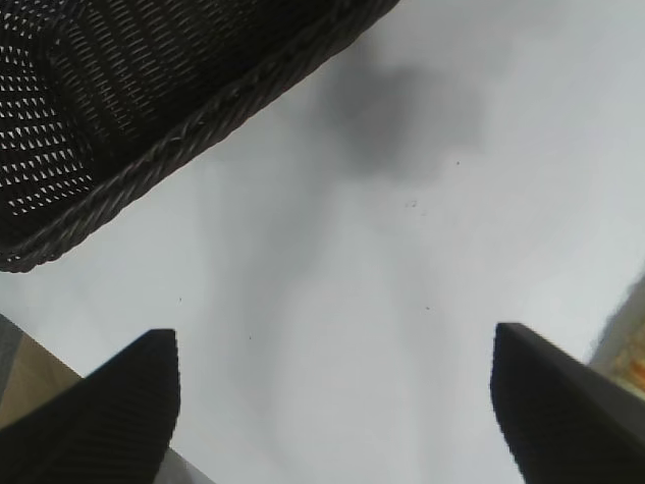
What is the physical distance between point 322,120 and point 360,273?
101 millimetres

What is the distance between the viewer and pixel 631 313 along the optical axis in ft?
0.954

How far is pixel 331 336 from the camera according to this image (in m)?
0.345

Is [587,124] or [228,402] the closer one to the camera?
[587,124]

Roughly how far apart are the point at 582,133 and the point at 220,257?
9.27 inches

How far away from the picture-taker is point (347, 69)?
32.3 centimetres

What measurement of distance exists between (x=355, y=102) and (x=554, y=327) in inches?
7.04

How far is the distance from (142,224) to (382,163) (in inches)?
6.98

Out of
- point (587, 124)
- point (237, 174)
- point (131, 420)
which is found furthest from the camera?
point (237, 174)

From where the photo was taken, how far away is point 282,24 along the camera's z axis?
1.049ft

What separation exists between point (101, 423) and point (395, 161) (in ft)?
0.853

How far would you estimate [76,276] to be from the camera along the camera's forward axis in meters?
0.393

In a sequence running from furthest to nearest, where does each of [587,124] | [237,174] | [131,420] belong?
[237,174]
[587,124]
[131,420]

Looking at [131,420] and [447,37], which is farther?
[447,37]

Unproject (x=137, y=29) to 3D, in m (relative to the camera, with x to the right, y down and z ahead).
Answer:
(-0.124, -0.143, 0.351)

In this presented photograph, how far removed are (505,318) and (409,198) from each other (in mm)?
92

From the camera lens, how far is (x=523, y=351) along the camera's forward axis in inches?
4.12

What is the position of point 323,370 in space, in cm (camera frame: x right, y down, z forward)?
(0.1, 8.5, 34.9)

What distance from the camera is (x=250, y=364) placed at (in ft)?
1.189

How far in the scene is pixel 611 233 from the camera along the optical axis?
290 millimetres

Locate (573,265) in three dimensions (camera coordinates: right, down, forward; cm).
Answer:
(14.2, 1.3, 29.7)

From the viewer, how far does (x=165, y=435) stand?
114 millimetres

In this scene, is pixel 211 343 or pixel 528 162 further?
pixel 211 343
